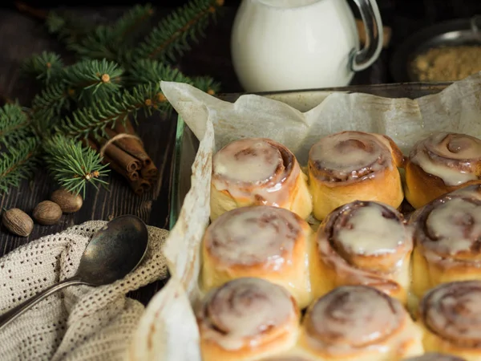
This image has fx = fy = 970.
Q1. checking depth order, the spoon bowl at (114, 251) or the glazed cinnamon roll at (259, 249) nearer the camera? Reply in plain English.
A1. Looking at the spoon bowl at (114, 251) and the glazed cinnamon roll at (259, 249), the camera sits closer to the glazed cinnamon roll.

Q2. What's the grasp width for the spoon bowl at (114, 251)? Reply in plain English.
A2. A gripper closing on the spoon bowl at (114, 251) needs an opening of about 3.7cm.

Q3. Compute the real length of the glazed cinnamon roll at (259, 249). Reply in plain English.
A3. In the real world, the longest dimension of the glazed cinnamon roll at (259, 249) is about 6.7cm.

